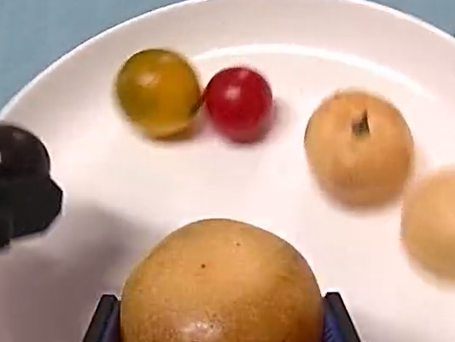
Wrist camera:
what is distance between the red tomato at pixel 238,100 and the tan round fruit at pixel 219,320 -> 13.5 centimeters.
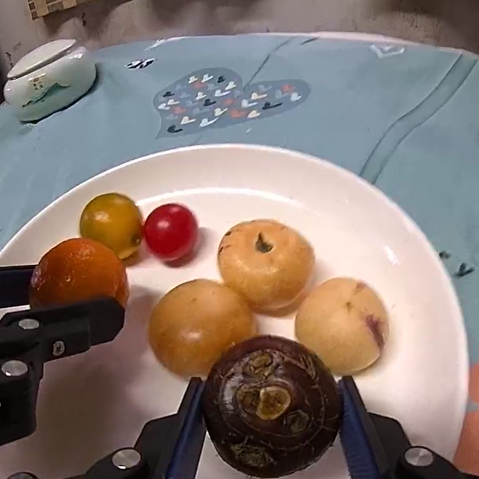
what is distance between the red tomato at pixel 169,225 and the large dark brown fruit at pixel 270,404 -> 12.2 centimeters.
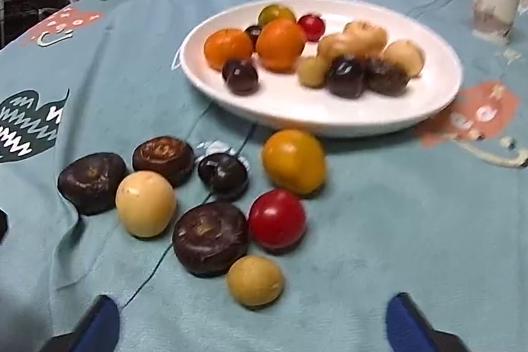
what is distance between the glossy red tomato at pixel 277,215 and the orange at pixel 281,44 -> 17.5 centimeters.
